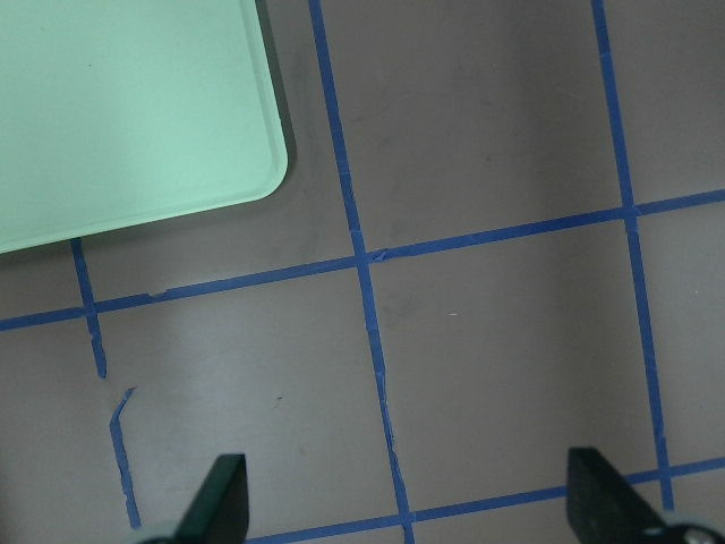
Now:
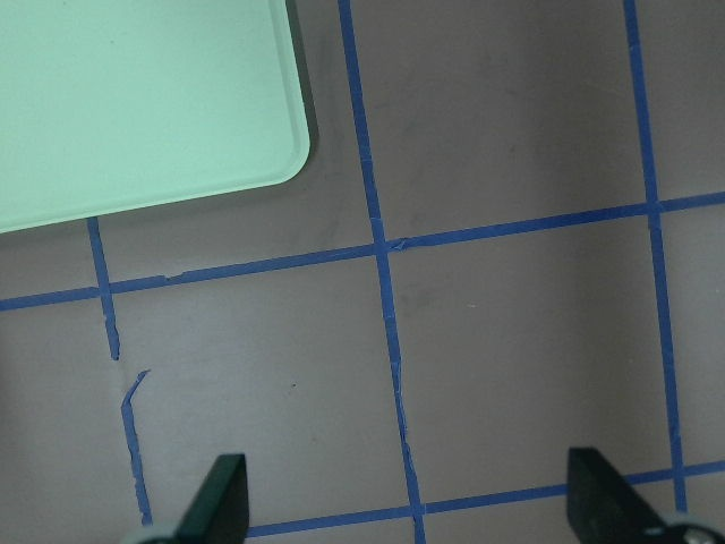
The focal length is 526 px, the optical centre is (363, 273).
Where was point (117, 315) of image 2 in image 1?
[103, 334]
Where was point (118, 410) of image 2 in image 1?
[107, 428]
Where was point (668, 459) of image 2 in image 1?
[654, 460]
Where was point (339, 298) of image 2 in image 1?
[322, 311]
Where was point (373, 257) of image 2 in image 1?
[354, 269]
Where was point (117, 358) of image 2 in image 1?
[104, 377]
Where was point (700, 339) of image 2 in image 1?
[681, 340]
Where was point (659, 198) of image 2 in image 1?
[635, 202]
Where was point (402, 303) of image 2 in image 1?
[385, 313]
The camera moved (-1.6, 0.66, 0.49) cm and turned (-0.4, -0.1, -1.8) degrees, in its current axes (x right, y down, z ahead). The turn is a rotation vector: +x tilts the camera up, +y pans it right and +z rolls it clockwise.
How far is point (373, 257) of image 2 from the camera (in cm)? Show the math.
In image 1: (354, 269)
Lens distortion: small
With the camera's turn undone = (354, 269) rotated by (0.4, 0.1, 1.8) degrees = (355, 265)
Parallax in x = 355 − 373 = -18 px
Pixels from centre = 355 − 363 = -8 px
Depth = (focal length × move right − pixels from centre × move ahead) / parallax = (526 × (-1.6) − (-8) × 0.49) / (-18) = (-841.6 − (-3.92)) / (-18) = -837.68 / (-18) = 46.5 cm
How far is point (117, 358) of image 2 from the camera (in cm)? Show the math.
In image 1: (104, 377)
Lens distortion: small
With the camera's turn undone = (104, 377) rotated by (0.4, 0.1, 1.8) degrees = (102, 365)
Parallax in x = 102 − 117 = -15 px
Pixels from centre = 102 − 363 = -261 px
Depth = (focal length × move right − pixels from centre × move ahead) / parallax = (526 × (-1.6) − (-261) × 0.49) / (-15) = (-841.6 − (-127.89)) / (-15) = -713.71 / (-15) = 47.6 cm
